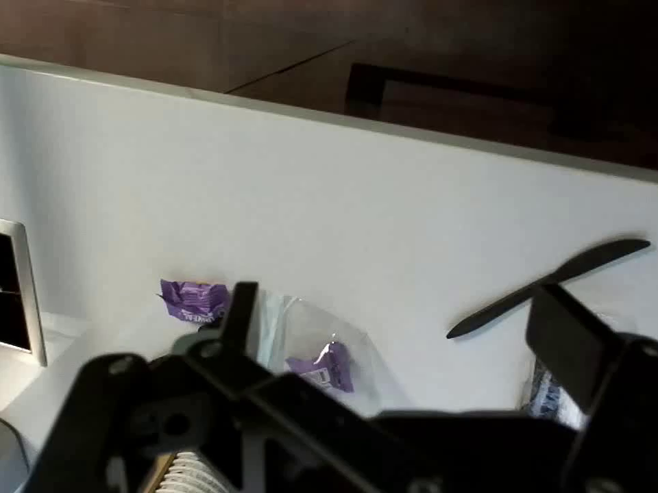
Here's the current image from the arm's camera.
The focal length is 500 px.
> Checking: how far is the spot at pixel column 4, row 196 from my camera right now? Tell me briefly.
Close to 18.6 in.
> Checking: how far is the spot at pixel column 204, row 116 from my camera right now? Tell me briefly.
Estimated at 15.6 in.
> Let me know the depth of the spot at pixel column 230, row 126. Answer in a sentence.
It's about 15.6 in away.
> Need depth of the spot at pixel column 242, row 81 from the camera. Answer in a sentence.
I'd say 44.7 in.
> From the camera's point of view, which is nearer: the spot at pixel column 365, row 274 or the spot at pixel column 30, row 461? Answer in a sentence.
The spot at pixel column 365, row 274 is the nearer one.
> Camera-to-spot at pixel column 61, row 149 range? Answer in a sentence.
The spot at pixel column 61, row 149 sits about 17.2 in away.
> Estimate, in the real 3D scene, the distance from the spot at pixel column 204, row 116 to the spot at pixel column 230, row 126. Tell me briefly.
Looks like 0.9 in.
